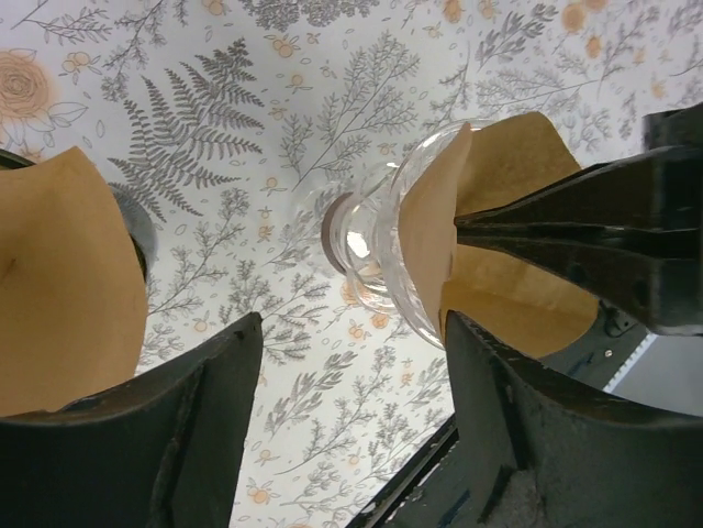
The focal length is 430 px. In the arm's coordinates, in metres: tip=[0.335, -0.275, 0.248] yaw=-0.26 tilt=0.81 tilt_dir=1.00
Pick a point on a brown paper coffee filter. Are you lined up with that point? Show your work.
Brown paper coffee filter: at (71, 283)
Going straight down, the gripper lands at: (271, 261)
Gap right in the picture ≈ -0.091 m
Gap up in the picture ≈ 0.014 m (measured parallel to the ground, though from here the point appears below the landing spot)
Picture right, in the arm's axes = (cos(yaw), sin(yaw)) = (cos(-0.26), sin(-0.26)) = (0.966, -0.257)
Picture up, in the arm's axes = (-sin(yaw), cos(yaw)) = (0.257, 0.966)
Move = gap right · picture right + gap up · picture up = -0.091 · (0.966, -0.257) + 0.014 · (0.257, 0.966) = (-0.084, 0.037) m
Target = tip + move = (0.335, -0.275) + (-0.084, 0.037) = (0.251, -0.238) m
Distance to move = √((-0.084)² + 0.037²) = 0.092 m
Lined up (within 0.02 m)? 0.092 ≥ 0.02, so no
